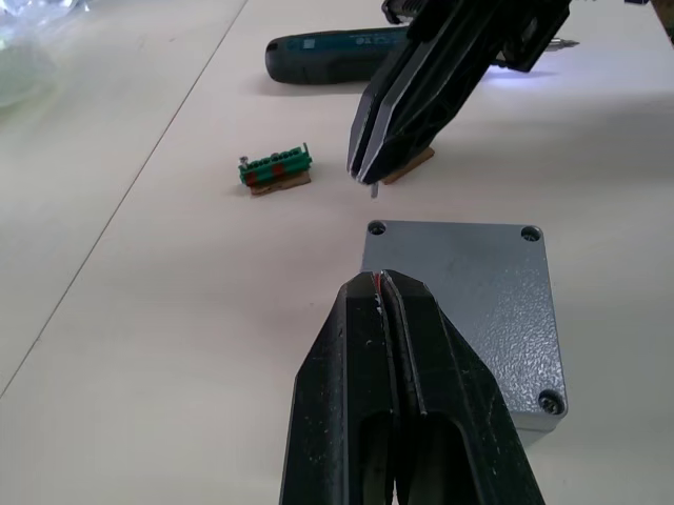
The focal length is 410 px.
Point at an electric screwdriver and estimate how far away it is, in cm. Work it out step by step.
Position in the image: (337, 53)
Edge pixels: (335, 32), (338, 83)
Apparent span = sqrt((338 - 335)**2 + (83 - 32)**2) = 51 px
Actual span ~ 3.8 cm
Depth = focal length * actual span / apparent span = 410 * 3.8 / 51 = 30.5 cm
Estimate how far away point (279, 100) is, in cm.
34.1
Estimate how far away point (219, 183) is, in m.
0.293
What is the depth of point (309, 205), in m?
0.269
